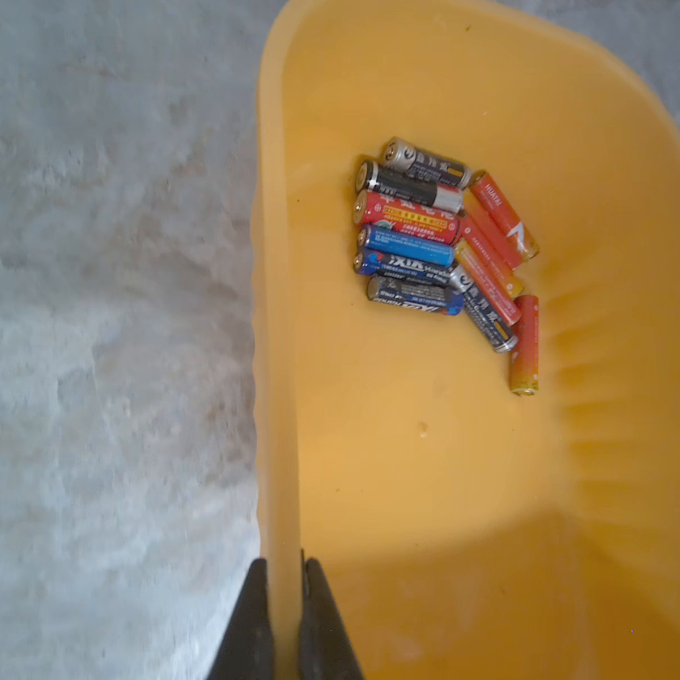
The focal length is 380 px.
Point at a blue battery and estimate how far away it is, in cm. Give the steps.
Position in the image: (379, 239)
Endpoints: (358, 233), (454, 258)
Size in pixels = sqrt((454 - 358)^2 + (258 - 233)^2) = 99 px
True size: about 5.2 cm
Distance = focal length * true size / size in pixels = 380 * 5.2 / 99 = 20.0 cm
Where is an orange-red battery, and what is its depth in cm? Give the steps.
Position in the image: (484, 190)
Endpoints: (474, 175), (534, 255)
Size in pixels = sqrt((534 - 474)^2 + (255 - 175)^2) = 100 px
True size: about 5.6 cm
Distance = focal length * true size / size in pixels = 380 * 5.6 / 100 = 21.3 cm
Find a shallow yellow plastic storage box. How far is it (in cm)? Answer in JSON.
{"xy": [541, 536], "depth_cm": 19.8}
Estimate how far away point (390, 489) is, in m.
0.181
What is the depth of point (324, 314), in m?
0.186
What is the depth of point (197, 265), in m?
0.194
